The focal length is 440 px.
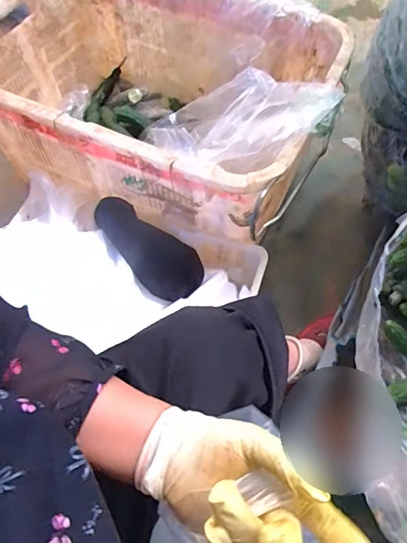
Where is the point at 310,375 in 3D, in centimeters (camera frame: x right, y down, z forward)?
(17.7, 17.0, 72.0)

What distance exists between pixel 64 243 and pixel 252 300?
1.239 ft

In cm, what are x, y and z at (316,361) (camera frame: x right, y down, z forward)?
(19.2, 15.0, 73.5)

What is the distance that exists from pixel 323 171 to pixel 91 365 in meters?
0.960

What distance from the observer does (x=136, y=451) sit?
13.30 inches

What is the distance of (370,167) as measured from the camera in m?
0.824

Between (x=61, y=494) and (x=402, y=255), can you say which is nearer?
(x=61, y=494)

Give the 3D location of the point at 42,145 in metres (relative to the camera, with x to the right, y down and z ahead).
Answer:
(-0.292, -0.230, 0.799)

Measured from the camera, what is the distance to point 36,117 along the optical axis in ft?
2.293

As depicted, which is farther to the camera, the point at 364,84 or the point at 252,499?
the point at 364,84

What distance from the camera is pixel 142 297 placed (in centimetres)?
77.3

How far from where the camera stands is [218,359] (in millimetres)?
469

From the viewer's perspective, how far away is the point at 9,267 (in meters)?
0.789

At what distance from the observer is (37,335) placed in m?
0.363

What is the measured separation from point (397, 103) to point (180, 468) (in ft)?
1.973

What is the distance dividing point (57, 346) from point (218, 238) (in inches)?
19.44

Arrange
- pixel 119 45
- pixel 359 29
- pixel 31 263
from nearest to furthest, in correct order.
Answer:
pixel 31 263 < pixel 119 45 < pixel 359 29

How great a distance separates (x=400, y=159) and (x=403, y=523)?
55.2cm

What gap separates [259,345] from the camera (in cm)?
55.1

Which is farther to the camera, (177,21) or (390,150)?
(177,21)

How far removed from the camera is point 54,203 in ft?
2.656

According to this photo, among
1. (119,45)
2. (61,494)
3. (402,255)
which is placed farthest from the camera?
(119,45)

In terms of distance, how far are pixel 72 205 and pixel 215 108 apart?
13.18 inches
